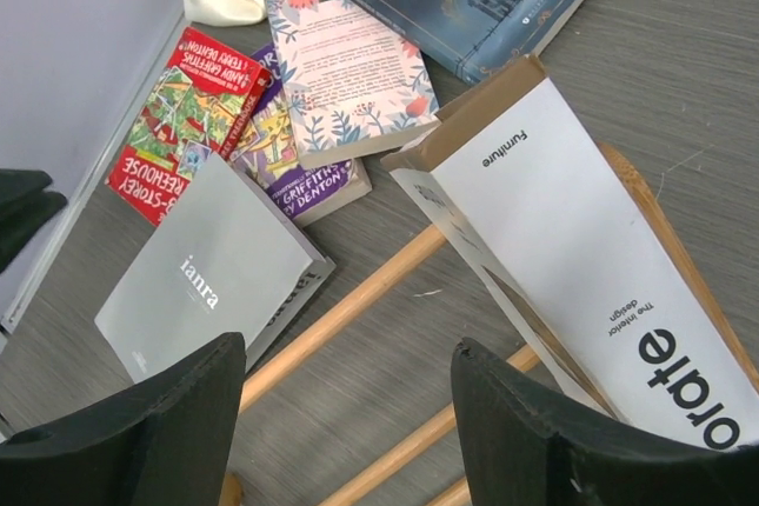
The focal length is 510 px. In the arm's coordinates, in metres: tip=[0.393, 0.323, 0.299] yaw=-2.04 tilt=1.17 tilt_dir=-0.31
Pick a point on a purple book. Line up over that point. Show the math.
Purple book: at (314, 191)
Spot straight below the gripper: (476, 393)
Offset right in the image ≈ -0.129 m
Offset up in the image ≈ 0.182 m
Image right, in the arm's axes = (cos(yaw), sin(yaw)) = (cos(-2.04), sin(-2.04)) = (-0.452, -0.892)
Image up, in the arm's axes = (-sin(yaw), cos(yaw)) = (0.892, -0.452)
Move = offset right * image right + offset up * image up = -0.129 * (-0.452, -0.892) + 0.182 * (0.892, -0.452) = (0.221, 0.033) m
Goal = tip + move = (0.393, 0.323) + (0.221, 0.033) = (0.614, 0.356) m
Distance to move = sqrt(0.221^2 + 0.033^2) = 0.223 m
Already lined up (within 0.02 m)? 0.223 >= 0.02, so no
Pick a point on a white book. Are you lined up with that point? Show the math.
White book: at (227, 271)
Spot straight below the gripper: (476, 393)
Offset right in the image ≈ -0.202 m
Offset up in the image ≈ 0.107 m
Image right, in the arm's axes = (cos(yaw), sin(yaw)) = (cos(-2.04), sin(-2.04)) = (-0.452, -0.892)
Image up, in the arm's axes = (-sin(yaw), cos(yaw)) = (0.892, -0.452)
Move = offset right * image right + offset up * image up = -0.202 * (-0.452, -0.892) + 0.107 * (0.892, -0.452) = (0.187, 0.132) m
Goal = tip + move = (0.393, 0.323) + (0.187, 0.132) = (0.580, 0.455) m
Distance to move = sqrt(0.187^2 + 0.132^2) = 0.229 m
Lined up (within 0.02 m)? 0.229 >= 0.02, so no
